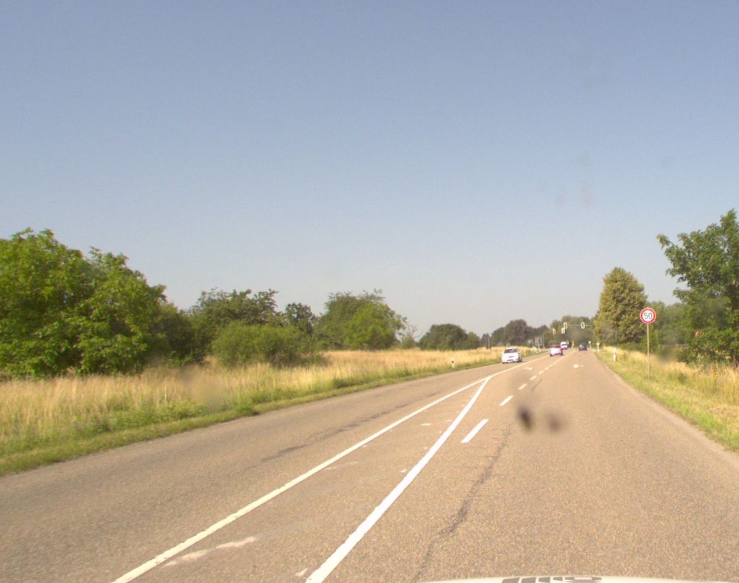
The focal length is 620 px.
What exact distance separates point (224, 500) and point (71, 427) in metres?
8.08

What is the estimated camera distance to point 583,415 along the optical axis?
12359 millimetres

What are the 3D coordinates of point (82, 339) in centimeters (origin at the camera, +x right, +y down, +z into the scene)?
(-1279, 243, 3418)

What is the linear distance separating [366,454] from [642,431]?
466 cm

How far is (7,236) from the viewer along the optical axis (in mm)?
36619

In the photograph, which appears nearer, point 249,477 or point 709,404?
point 249,477

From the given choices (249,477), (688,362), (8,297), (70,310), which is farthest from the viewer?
(70,310)

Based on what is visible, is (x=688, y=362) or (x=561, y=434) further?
(x=688, y=362)

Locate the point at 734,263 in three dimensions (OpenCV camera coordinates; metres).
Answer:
(12.75, -1.10, 19.50)

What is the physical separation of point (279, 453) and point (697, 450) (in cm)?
623

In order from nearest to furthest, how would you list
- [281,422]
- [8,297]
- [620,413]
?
[620,413] < [281,422] < [8,297]

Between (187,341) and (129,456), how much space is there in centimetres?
4515

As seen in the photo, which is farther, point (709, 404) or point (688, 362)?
point (688, 362)

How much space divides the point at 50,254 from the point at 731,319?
29623 mm

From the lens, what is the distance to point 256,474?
8.35 m

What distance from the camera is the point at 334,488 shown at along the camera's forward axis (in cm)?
713

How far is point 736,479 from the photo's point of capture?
236 inches

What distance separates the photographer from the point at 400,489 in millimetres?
6751

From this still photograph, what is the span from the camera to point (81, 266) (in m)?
33.2

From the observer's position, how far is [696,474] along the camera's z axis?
634 cm

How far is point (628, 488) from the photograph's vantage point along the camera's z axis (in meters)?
5.91

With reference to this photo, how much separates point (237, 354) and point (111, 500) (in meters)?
45.4

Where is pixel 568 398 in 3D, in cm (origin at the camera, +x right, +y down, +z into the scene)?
(561, 296, 1665)
